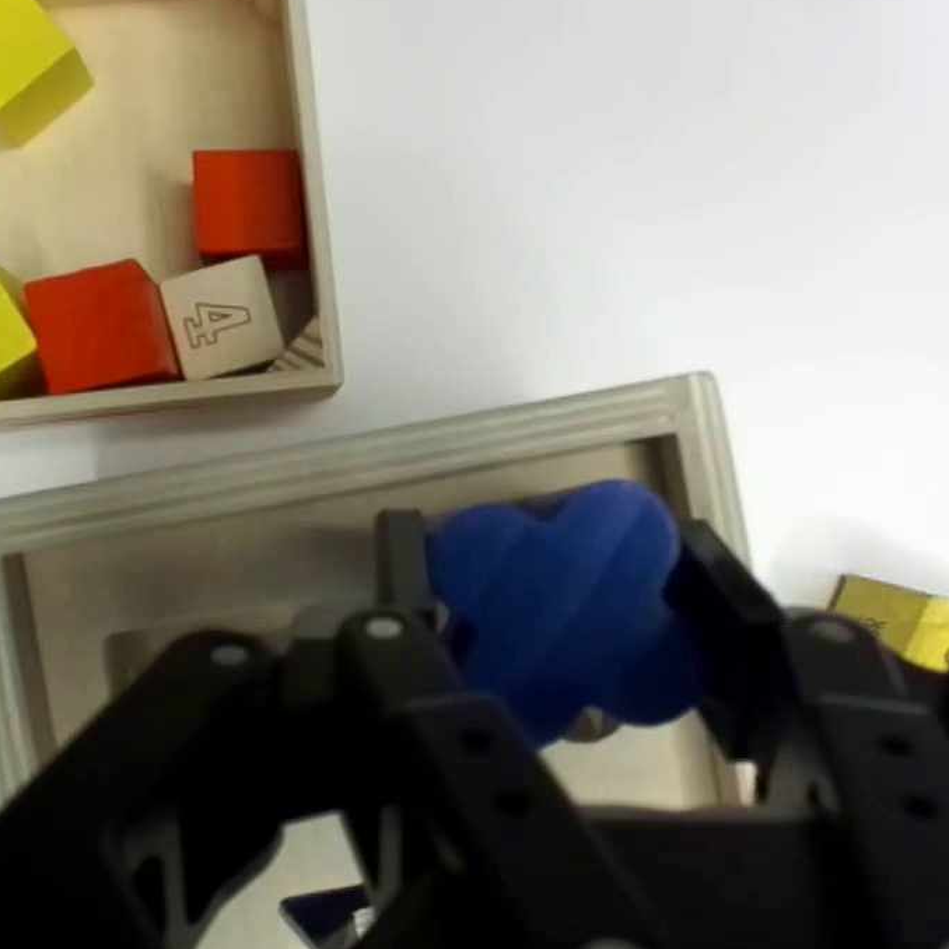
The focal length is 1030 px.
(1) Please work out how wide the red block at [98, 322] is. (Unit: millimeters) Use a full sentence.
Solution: Measured across, the red block at [98, 322] comes to 32 mm.
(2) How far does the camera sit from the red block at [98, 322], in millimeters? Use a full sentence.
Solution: The estimated depth of the red block at [98, 322] from the camera is 255 mm.
